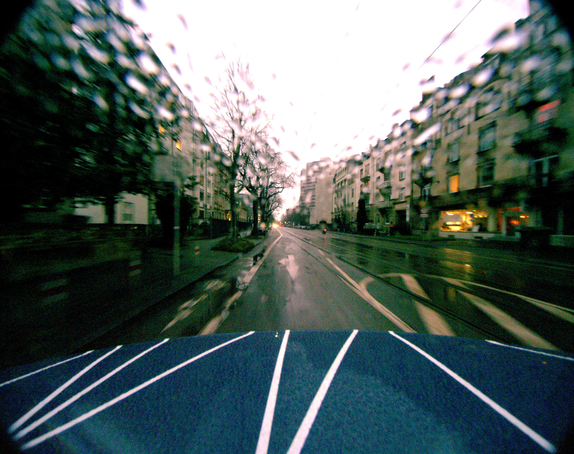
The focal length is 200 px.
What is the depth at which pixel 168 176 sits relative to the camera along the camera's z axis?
18.9 ft

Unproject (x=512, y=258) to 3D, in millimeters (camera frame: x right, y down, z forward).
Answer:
(12620, 1650, 11355)

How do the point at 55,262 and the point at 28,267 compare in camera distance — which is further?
the point at 55,262

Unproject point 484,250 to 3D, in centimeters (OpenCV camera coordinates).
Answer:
(1373, 145, 1407)

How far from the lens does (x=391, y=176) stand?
112ft

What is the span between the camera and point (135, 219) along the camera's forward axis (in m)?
20.4

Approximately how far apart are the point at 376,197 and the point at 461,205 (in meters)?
19.6

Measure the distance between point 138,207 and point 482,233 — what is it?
3363 cm

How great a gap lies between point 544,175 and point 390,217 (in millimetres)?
19133

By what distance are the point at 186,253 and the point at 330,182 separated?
7003 centimetres

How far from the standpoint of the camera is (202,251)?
12022mm

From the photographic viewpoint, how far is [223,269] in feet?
26.7

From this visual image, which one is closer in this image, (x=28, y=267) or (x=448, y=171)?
(x=28, y=267)

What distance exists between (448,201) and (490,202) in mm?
5442

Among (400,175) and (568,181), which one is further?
(400,175)

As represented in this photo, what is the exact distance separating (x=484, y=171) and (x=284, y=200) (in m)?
36.7

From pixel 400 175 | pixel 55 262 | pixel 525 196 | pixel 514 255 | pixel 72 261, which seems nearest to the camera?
pixel 55 262

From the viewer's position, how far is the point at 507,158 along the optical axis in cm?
1732

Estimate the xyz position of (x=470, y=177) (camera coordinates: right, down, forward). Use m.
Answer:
(18.61, -5.24, 20.63)

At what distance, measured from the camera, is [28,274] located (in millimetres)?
4953

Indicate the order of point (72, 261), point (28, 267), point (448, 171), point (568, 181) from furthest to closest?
1. point (448, 171)
2. point (568, 181)
3. point (72, 261)
4. point (28, 267)

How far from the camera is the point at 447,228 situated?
92.2ft

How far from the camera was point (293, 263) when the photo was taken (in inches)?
347
